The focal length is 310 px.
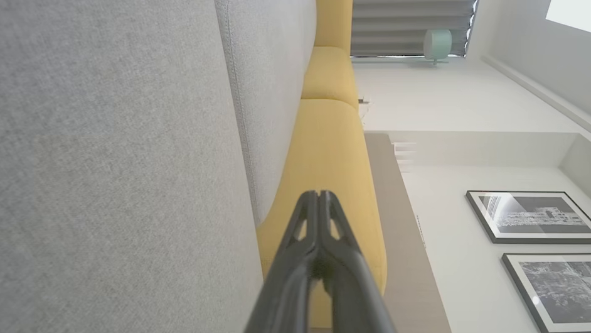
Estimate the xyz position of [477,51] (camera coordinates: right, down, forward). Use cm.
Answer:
(217.0, -138.1, 352.0)

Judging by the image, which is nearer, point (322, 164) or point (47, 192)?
point (47, 192)

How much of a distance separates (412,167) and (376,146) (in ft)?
1.39

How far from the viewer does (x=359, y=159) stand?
121.2 centimetres

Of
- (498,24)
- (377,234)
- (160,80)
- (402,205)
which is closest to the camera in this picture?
(160,80)

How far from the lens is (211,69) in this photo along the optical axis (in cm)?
33.5

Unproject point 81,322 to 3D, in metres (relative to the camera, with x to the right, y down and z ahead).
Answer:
(-0.112, 0.081, 0.161)

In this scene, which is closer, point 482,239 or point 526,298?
point 526,298

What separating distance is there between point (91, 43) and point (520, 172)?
2.52 metres

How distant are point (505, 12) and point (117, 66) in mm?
4163

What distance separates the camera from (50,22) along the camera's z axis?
0.467 feet

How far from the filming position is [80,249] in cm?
16.1

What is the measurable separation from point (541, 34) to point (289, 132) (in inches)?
116.64

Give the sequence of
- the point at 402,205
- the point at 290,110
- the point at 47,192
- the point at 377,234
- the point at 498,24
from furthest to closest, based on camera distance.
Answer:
1. the point at 498,24
2. the point at 402,205
3. the point at 290,110
4. the point at 377,234
5. the point at 47,192

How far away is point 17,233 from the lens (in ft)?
0.43

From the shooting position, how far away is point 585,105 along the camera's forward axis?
2090mm

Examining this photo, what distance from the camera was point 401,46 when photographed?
11.784 feet

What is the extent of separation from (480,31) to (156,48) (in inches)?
163.68

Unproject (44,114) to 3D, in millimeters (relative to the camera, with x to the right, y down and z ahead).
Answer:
(-111, -23, 140)

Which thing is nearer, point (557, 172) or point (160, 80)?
point (160, 80)

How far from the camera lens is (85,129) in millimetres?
164

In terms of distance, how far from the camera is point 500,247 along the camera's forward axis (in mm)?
1490

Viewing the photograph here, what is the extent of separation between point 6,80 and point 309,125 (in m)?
1.30
